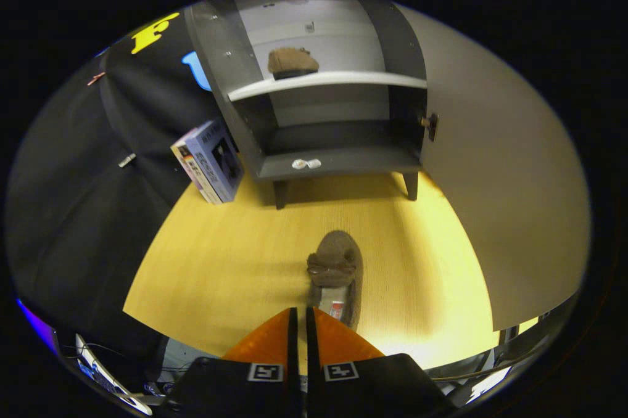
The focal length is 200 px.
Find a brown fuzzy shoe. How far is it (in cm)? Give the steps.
Location: (334, 262)
Edge pixels: (311, 280), (361, 280)
Apparent size = 361 − 311 = 50 px
True size ≈ 7.8 cm
Distance = focal length × true size ÷ apparent size = 200 × 7.8 ÷ 50 = 31.2 cm
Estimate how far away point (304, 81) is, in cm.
23.2
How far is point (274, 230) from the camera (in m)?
0.469
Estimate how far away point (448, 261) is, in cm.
32.1
